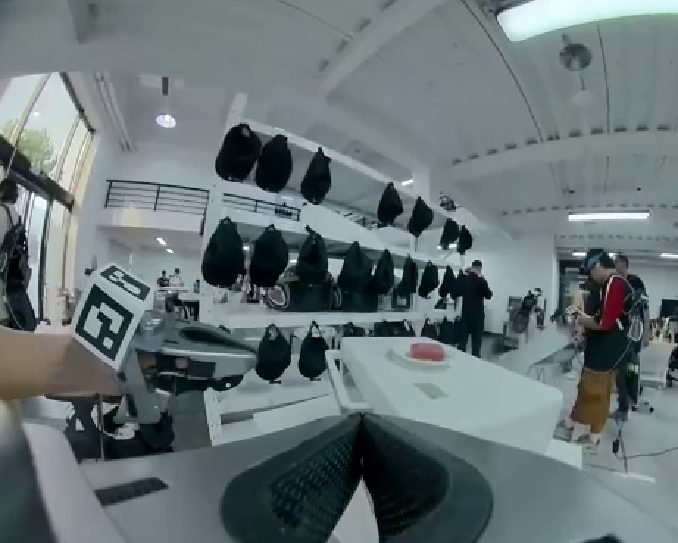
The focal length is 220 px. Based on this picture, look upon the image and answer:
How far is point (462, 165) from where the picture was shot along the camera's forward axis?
2.666m

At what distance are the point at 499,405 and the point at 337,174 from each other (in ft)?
4.466

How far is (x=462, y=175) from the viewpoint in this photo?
8.930ft

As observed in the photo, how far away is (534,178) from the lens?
2439mm

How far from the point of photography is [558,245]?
156.97 inches

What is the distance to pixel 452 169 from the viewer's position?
9.179 feet

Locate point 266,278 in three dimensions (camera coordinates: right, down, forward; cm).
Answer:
(-29.8, 2.6, 91.5)

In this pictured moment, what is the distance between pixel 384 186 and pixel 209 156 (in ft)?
21.810

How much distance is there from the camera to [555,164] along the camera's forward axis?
6.478 feet

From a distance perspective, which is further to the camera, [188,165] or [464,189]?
[188,165]

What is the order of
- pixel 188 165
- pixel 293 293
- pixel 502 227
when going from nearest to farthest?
pixel 293 293 < pixel 502 227 < pixel 188 165

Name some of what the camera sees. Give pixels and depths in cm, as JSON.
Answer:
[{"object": "oven", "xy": [462, 395], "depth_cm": 22.4}]

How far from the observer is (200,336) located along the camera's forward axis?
0.811ft

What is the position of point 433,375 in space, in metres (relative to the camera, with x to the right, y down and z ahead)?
(0.138, 0.153, 0.286)

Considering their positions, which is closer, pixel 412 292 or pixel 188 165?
pixel 412 292

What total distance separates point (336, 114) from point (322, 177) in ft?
4.211

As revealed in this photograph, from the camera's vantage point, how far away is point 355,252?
3.788 ft

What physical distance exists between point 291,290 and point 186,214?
21.785 feet
